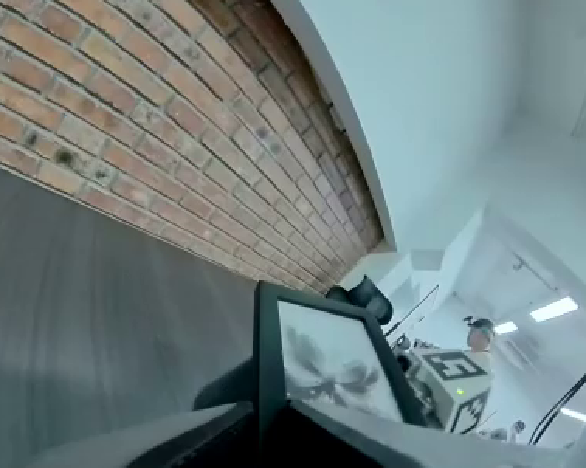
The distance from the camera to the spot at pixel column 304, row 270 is 1271 mm.
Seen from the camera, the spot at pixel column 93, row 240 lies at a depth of 421 mm.
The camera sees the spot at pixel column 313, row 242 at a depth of 1174 mm.
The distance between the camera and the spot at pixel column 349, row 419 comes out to 73 mm.
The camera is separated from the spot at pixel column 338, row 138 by 907 mm.
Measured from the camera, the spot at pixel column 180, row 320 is 445 mm away.
